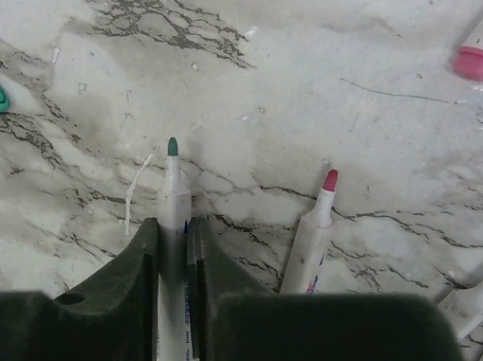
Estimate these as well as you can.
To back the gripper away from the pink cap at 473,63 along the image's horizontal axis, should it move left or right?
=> Left
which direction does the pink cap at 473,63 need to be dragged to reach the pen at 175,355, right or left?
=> Left
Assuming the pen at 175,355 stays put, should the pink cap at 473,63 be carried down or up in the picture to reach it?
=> Down
